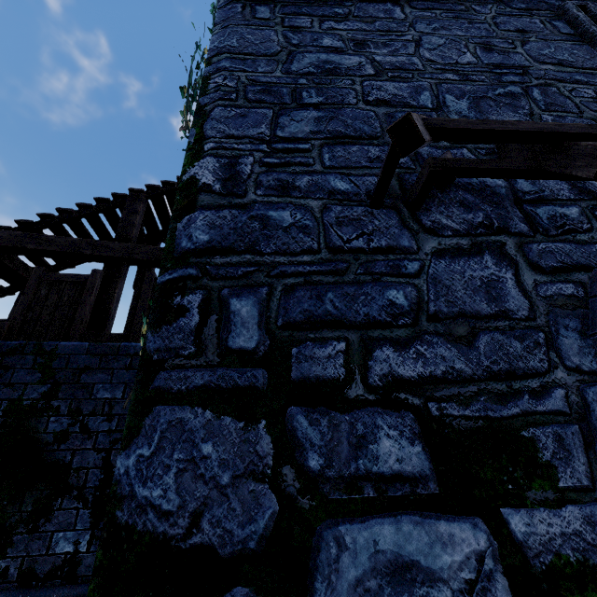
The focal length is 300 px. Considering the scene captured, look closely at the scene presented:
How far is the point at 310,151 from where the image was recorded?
9.76 ft

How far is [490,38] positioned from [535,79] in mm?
1117

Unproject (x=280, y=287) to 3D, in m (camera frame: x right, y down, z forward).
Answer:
(-0.14, -0.08, 2.23)

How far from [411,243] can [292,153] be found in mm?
1476

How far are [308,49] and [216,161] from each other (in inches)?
96.0

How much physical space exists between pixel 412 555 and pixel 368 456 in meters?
0.48

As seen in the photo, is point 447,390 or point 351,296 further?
point 351,296

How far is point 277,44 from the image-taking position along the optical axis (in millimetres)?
3965

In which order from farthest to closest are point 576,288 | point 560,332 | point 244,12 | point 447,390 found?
point 244,12, point 576,288, point 560,332, point 447,390

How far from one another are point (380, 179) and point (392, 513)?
2249 millimetres

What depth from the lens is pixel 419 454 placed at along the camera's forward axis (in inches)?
68.9

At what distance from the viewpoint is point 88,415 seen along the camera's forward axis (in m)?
3.59

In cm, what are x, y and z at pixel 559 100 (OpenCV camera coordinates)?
(320, -243, 367)

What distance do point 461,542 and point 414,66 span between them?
491 cm

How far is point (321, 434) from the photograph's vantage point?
177 centimetres

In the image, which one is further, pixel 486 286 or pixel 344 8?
pixel 344 8

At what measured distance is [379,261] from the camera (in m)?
2.39

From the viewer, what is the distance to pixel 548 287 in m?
2.35

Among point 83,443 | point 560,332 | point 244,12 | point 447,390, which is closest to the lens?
point 447,390

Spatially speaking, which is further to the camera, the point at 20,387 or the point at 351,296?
the point at 20,387

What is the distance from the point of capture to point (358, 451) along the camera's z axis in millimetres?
1740

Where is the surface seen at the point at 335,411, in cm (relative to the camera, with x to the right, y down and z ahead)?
(23, 70, 184)

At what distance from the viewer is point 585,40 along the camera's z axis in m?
4.47
